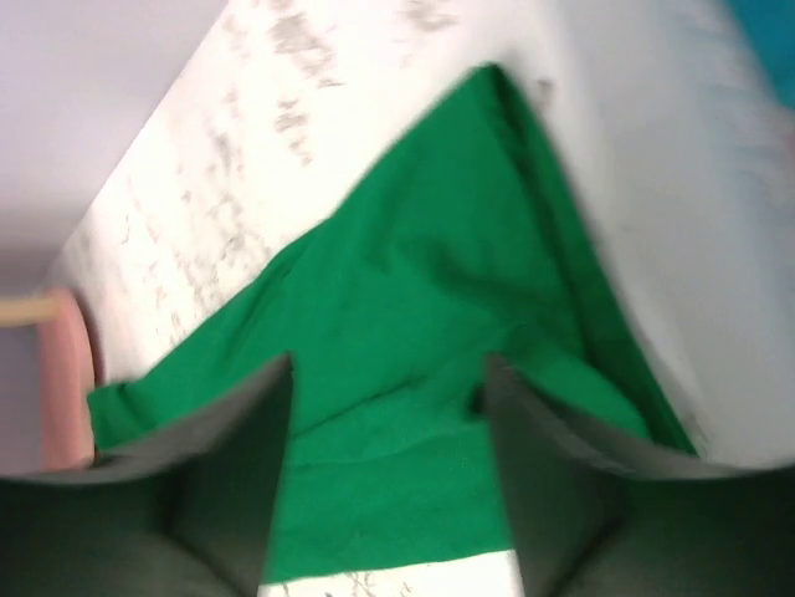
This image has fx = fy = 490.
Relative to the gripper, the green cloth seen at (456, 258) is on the right.
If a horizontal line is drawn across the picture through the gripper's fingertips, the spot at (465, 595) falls below it.
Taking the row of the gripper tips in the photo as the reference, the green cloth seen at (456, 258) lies above it.
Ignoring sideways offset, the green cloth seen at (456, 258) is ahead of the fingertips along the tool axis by 7.4 cm.
